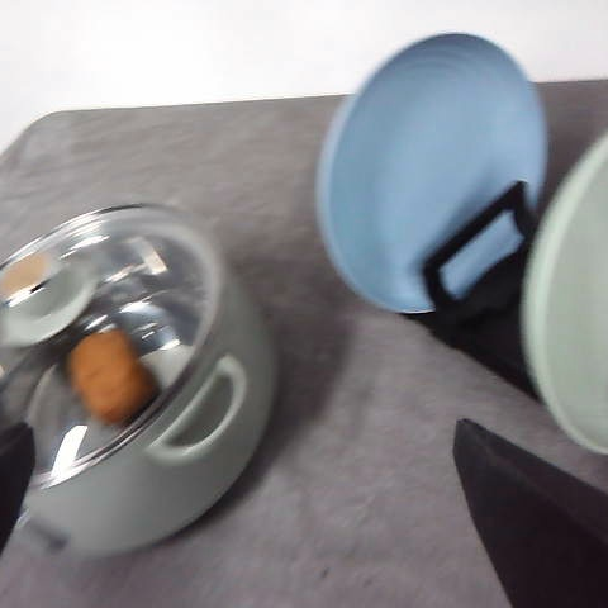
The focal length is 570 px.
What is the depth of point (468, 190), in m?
0.459
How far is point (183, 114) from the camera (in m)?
0.842
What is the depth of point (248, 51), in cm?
74.5
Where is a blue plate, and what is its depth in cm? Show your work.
Pixel: (442, 129)
Edges: (333, 260), (521, 70)
Apparent size = √((521 − 333)² + (260 − 70)²) = 267 px
Physical size ≈ 20.0 cm
Depth = focal length × physical size / apparent size = 570 × 20.0 / 267 = 42.7 cm
